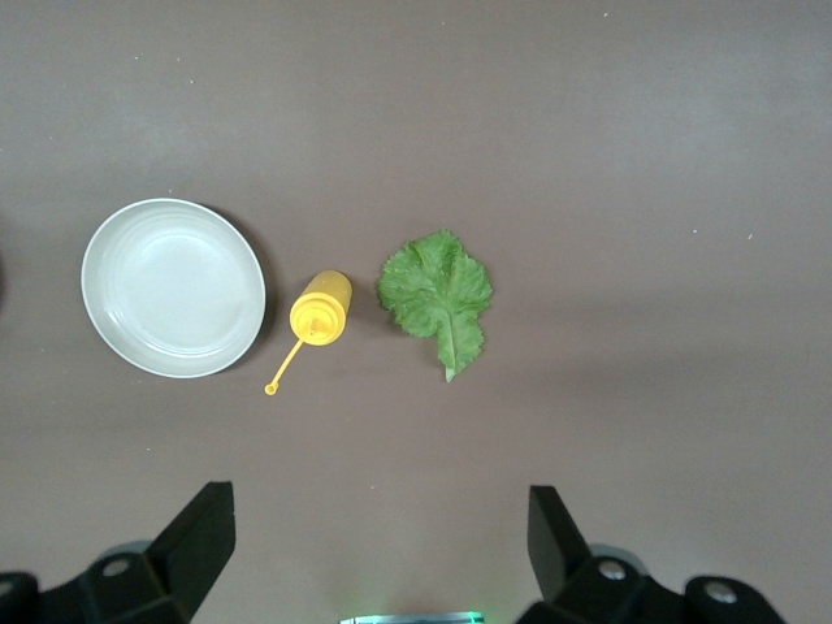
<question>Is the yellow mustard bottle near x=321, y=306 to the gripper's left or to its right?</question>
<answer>Left</answer>
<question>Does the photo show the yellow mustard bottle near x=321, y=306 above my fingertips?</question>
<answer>Yes</answer>
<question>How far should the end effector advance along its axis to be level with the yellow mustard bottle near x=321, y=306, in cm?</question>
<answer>27.2cm</answer>
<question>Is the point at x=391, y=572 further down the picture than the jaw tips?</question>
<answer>Yes</answer>
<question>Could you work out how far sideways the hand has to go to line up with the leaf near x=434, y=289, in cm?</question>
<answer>3.1cm to the right</answer>
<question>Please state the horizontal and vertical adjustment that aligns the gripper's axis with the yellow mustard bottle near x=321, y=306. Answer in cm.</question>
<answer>7.0cm to the left / 3.5cm up</answer>
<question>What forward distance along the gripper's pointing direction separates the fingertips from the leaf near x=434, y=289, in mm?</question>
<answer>387mm</answer>
